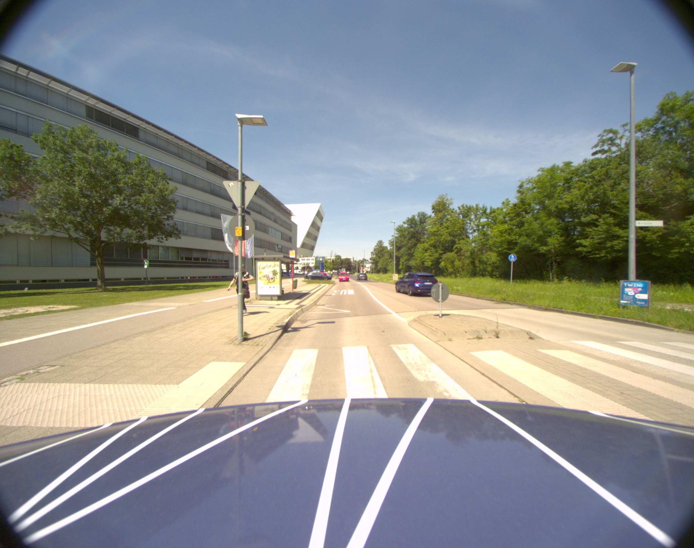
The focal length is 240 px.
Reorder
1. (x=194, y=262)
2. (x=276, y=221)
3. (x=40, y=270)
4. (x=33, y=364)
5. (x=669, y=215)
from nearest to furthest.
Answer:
1. (x=33, y=364)
2. (x=669, y=215)
3. (x=40, y=270)
4. (x=194, y=262)
5. (x=276, y=221)

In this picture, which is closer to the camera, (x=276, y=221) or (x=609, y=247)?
(x=609, y=247)

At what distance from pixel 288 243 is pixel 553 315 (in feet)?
199

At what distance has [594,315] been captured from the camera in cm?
880

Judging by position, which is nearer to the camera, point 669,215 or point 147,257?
point 669,215

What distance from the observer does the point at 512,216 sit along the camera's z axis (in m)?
23.4

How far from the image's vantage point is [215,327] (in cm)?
712

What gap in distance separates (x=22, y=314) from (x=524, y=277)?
34119 millimetres

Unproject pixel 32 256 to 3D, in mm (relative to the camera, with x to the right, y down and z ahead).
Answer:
(-26999, -1741, 20808)

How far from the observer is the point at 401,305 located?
12.2 m

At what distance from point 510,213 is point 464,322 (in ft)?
70.5

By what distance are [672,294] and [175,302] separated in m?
24.9

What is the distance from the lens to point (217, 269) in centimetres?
3695

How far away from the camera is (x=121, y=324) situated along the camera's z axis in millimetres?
7362

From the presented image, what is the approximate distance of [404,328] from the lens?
291 inches

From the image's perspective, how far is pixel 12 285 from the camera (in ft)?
65.5

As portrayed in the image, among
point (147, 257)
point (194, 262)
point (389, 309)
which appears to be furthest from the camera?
point (194, 262)

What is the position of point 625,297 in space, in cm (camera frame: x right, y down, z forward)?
(978, 72, 859)

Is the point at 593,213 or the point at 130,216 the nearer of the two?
the point at 130,216

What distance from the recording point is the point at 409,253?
6807 cm

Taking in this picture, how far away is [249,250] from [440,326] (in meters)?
29.8

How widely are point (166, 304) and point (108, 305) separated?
2.14m

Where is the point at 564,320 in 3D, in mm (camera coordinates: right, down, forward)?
(7784, 1582, 8781)
